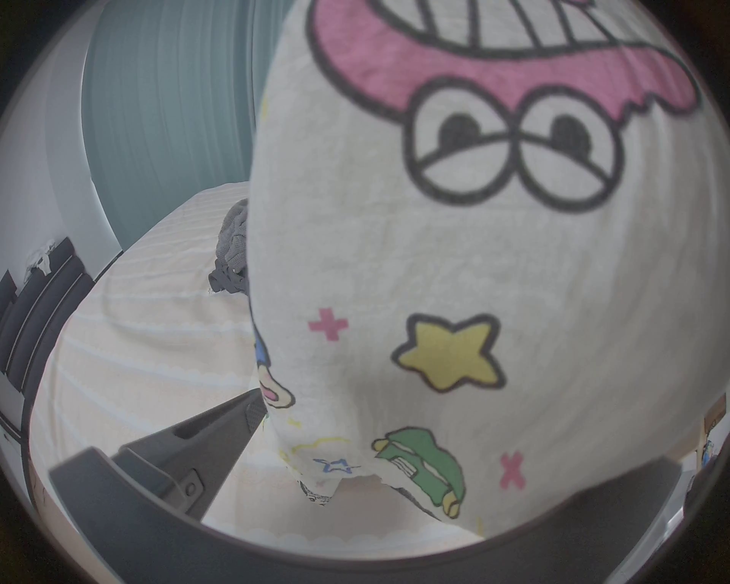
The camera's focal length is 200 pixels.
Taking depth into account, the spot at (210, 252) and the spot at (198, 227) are two hundred thirty-two millimetres apart.
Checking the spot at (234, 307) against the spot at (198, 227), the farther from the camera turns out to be the spot at (198, 227).
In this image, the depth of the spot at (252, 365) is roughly two hundred seven millimetres.
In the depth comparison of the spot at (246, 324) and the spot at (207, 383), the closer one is the spot at (207, 383).
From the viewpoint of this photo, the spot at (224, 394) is one hundred seventy-six millimetres away.
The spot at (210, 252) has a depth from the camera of three hundred eighty-three millimetres.
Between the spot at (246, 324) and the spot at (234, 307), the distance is forty-four millimetres.
